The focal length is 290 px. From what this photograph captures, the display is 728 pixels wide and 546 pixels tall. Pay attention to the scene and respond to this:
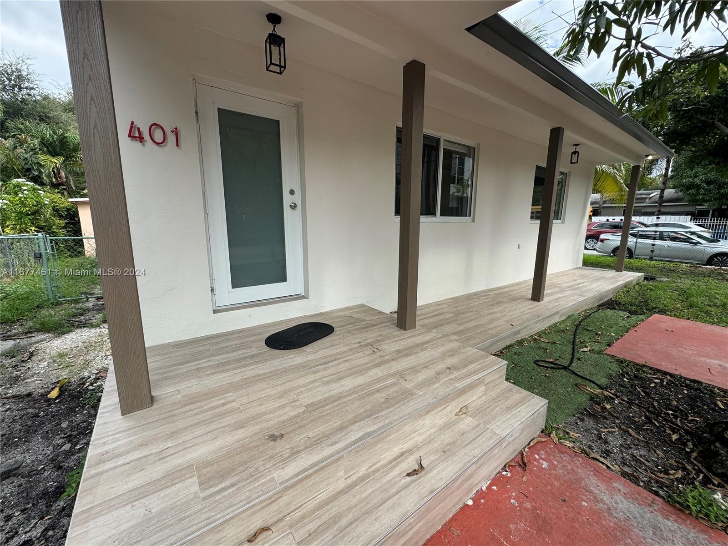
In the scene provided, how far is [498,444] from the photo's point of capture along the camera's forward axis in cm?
156

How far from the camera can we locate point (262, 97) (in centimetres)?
250

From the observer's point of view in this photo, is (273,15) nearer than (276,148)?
Yes

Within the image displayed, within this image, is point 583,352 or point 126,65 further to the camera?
point 583,352

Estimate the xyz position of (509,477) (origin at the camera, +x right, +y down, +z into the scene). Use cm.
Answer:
(81, 113, 160)

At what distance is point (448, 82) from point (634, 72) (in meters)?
1.38

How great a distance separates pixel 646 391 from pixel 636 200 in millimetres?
28607

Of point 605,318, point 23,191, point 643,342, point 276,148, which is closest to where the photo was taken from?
point 276,148

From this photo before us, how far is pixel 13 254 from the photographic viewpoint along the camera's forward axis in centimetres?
455

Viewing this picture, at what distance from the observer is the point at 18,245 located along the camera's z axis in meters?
4.56

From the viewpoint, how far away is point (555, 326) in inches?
150

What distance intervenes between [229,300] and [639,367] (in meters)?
3.96

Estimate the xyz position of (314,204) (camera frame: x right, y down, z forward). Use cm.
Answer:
(-48, -67, 281)

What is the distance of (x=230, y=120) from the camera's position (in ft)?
7.95

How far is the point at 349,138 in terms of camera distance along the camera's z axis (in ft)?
9.73

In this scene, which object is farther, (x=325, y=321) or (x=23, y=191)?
(x=23, y=191)

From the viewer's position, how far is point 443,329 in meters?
3.12

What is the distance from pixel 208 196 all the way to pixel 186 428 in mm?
1734

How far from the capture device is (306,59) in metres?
2.54

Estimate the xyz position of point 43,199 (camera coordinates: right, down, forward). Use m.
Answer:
(-8.07, -1.86, 7.28)

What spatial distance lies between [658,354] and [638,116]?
8.95 feet

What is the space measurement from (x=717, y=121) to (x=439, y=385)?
10.1 metres

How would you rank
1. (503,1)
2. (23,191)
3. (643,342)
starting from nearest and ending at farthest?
(503,1) → (643,342) → (23,191)
